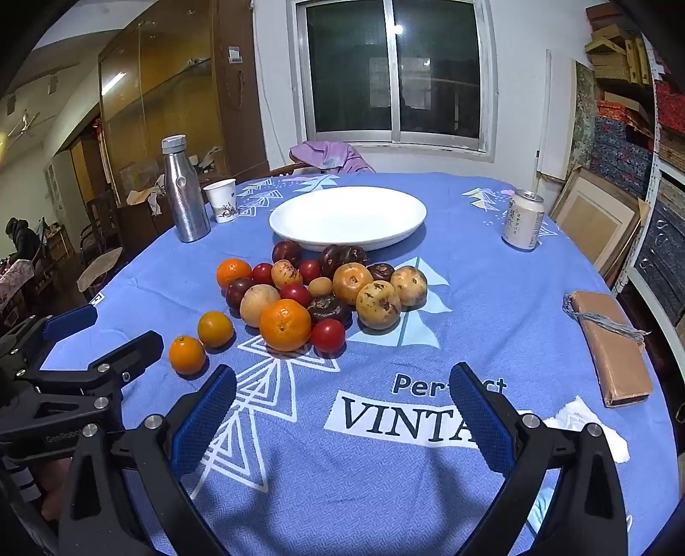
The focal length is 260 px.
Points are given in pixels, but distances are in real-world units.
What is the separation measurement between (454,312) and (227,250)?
360mm

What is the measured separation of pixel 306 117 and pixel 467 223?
1453 mm

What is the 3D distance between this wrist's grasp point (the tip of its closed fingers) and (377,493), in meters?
0.10

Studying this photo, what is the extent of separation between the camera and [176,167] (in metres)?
0.38

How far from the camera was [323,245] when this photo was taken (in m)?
0.33

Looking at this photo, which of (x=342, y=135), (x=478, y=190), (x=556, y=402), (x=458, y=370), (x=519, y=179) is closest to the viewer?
(x=458, y=370)

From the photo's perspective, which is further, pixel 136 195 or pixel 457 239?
pixel 136 195

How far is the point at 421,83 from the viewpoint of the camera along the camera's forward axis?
113.4 cm

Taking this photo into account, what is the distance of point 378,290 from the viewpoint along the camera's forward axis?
237 mm

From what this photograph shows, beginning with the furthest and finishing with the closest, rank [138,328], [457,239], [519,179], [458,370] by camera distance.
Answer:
[519,179]
[457,239]
[138,328]
[458,370]

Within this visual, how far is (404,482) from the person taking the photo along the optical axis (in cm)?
13.7

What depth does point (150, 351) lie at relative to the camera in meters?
0.12

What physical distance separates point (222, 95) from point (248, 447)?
1.43 m

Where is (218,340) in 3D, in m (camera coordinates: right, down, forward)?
(-0.124, 0.048, 0.237)

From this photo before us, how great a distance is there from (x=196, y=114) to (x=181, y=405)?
1724 millimetres

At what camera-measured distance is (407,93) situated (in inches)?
46.93

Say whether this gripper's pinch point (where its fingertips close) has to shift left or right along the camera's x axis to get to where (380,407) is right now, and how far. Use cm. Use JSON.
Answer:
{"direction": "right", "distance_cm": 2.7}

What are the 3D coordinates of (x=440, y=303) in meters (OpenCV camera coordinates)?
(0.106, 0.013, 0.279)

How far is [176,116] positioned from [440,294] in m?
1.85

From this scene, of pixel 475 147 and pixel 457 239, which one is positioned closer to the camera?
pixel 457 239

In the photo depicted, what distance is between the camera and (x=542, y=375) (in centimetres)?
18.6

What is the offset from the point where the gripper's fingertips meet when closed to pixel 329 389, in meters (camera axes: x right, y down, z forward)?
(-0.013, 0.043, 0.073)

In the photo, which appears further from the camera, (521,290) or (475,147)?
(475,147)

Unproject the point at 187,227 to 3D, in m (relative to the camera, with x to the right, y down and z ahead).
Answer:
(-0.311, -0.127, 0.445)

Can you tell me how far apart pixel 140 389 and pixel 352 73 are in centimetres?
175.9

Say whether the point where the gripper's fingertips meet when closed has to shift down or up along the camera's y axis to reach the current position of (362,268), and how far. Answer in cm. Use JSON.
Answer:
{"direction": "up", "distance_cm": 6.1}

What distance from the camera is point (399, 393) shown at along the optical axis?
19.9cm
